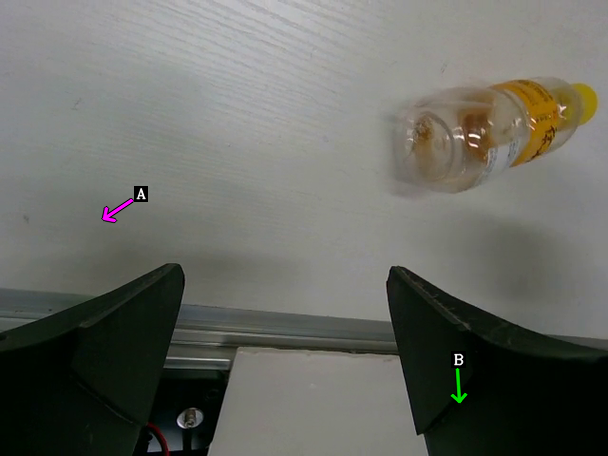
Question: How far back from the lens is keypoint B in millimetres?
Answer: 84

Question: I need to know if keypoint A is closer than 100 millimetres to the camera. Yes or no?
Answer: no

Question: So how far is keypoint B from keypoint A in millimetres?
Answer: 210

